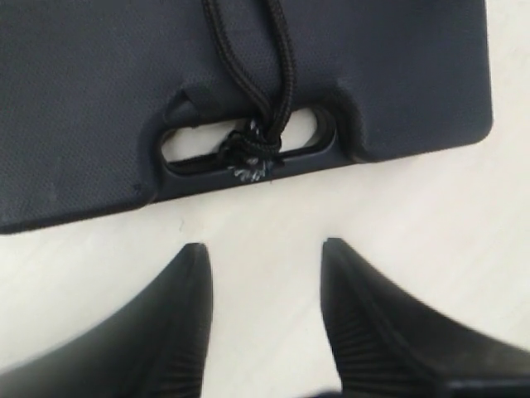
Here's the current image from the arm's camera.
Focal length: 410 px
Query: Would the hand remain short of the black case at 102,75 following a 20 centimetres forward move along its axis? Answer yes or no.
Result: no
Query: Which vertical way does the arm shift, in its camera's picture, to aim straight at the black case at 102,75?
Result: up
Query: Estimate the left/right move needed to align the gripper with the black case at 102,75. Give it in centimeters. Roughly is fine. Just the number. Count left as positive.
Result: 8
